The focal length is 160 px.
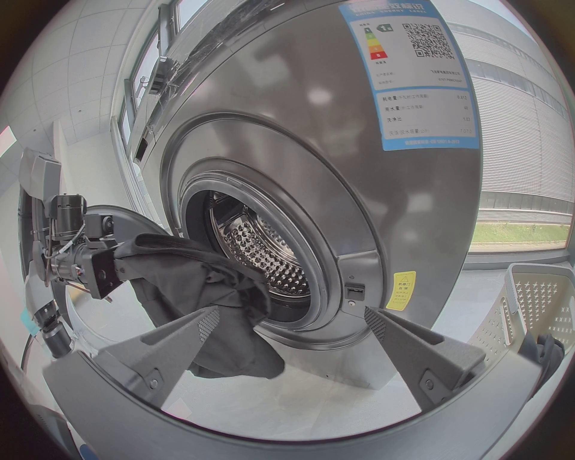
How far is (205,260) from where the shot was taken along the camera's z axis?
0.17 meters

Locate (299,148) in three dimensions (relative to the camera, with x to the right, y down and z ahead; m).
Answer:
(0.008, -0.061, 0.109)

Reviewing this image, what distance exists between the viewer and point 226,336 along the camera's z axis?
6.90 inches

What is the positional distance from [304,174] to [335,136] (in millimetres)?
39

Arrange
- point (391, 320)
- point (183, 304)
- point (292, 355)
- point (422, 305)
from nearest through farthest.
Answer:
point (391, 320) → point (422, 305) → point (183, 304) → point (292, 355)

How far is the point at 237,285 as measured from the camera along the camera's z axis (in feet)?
0.62

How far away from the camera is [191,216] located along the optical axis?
28.3 centimetres

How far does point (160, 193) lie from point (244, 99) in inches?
11.75

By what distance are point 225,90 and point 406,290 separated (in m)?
0.24

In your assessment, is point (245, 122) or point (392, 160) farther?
point (245, 122)

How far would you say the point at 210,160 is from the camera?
0.17 meters

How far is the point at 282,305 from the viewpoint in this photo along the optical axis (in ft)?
1.11

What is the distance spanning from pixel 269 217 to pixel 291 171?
2.12 inches

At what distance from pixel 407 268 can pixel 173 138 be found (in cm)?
31.8

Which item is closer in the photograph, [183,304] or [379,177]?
[379,177]

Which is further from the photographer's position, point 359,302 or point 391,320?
point 359,302

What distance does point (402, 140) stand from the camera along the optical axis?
2.86 inches

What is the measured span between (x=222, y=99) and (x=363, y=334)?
321mm

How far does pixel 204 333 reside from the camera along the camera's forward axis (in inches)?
2.95

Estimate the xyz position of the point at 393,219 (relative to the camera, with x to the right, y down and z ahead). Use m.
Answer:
(0.076, -0.007, 0.099)

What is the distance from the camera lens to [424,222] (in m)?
0.09

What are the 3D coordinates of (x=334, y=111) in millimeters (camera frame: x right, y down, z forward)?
(30, -76, 83)

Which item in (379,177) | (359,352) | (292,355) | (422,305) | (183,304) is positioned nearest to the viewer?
(379,177)
